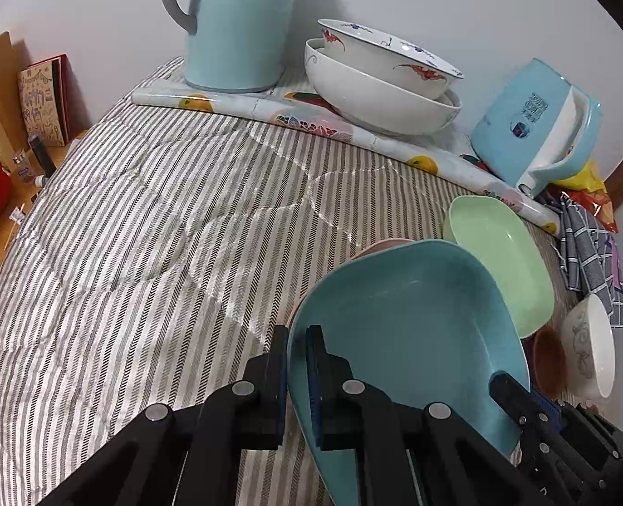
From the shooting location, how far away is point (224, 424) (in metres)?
0.059

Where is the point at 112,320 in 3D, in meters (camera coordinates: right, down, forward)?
(-0.125, 0.042, 0.140)

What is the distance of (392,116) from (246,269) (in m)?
0.198

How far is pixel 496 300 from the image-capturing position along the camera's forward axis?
14.3 cm

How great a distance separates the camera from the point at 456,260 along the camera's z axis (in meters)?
0.153

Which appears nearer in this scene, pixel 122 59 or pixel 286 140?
pixel 286 140

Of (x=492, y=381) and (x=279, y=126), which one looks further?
(x=279, y=126)

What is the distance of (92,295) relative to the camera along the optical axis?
0.143 m

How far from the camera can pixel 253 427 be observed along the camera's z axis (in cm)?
6.4

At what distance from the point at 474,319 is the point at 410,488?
14.4 cm

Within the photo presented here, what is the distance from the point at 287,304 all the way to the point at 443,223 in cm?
15.9

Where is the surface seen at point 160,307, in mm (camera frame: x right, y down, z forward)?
(-93, 33, 153)

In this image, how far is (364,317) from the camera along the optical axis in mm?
144

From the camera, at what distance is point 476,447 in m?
0.049

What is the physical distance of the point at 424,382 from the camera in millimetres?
140

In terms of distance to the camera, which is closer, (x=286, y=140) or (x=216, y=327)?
(x=216, y=327)

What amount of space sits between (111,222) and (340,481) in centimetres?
22.1

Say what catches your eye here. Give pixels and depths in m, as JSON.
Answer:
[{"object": "teal square plate", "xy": [409, 338], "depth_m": 0.148}, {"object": "striped quilt", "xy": [141, 242], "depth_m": 0.170}]
